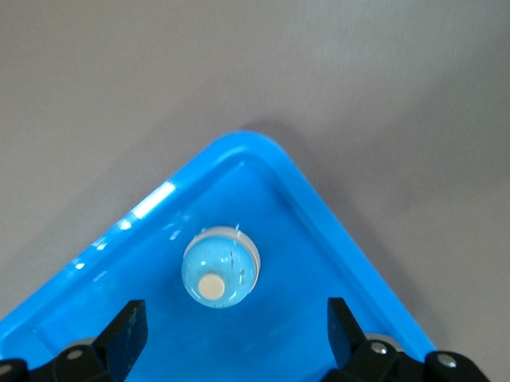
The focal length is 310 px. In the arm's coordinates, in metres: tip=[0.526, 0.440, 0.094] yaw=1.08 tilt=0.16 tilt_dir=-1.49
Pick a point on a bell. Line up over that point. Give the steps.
Bell: at (221, 270)
Where the gripper would land: (258, 240)
Gap right in the image ≈ -0.023 m
Gap up in the image ≈ -0.010 m
Image right, in the arm's axes = (cos(yaw), sin(yaw)) = (cos(1.08), sin(1.08)) = (0.471, 0.882)
Image up, in the arm's axes = (-sin(yaw), cos(yaw)) = (-0.882, 0.471)
Move = gap right · image right + gap up · image up = -0.023 · (0.471, 0.882) + (-0.010) · (-0.882, 0.471) = (-0.002, -0.025) m
Target = tip + move = (0.526, 0.440) + (-0.002, -0.025) = (0.524, 0.415) m
Length of the move = √((-0.002)² + (-0.025)²) = 0.025 m
Lined up already (within 0.02 m)? 0.025 ≥ 0.02, so no
